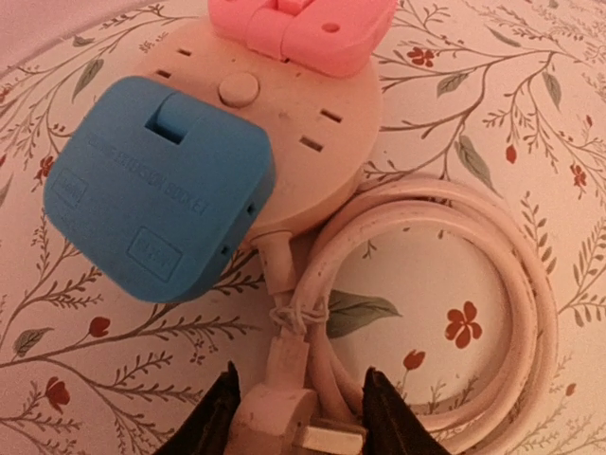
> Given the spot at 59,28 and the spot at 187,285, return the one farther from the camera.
spot at 59,28
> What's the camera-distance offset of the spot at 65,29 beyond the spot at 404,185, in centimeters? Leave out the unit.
5.7
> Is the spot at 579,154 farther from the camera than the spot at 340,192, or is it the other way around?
spot at 579,154
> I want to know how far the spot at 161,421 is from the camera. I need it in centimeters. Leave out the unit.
9.9
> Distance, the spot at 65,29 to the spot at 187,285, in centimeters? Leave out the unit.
24.8
